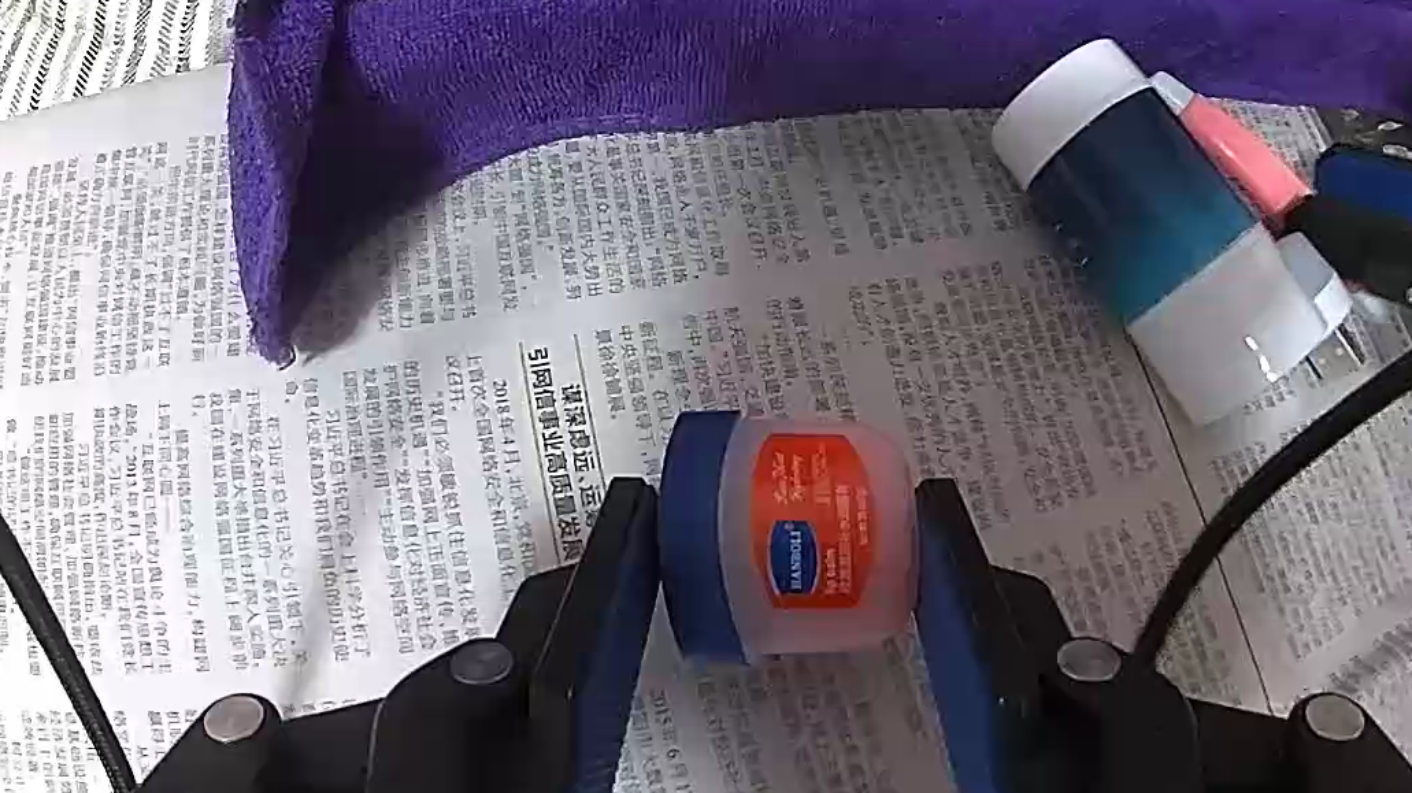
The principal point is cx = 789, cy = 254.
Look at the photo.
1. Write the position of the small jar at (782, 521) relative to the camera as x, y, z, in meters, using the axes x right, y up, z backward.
0.000, -0.030, -0.107
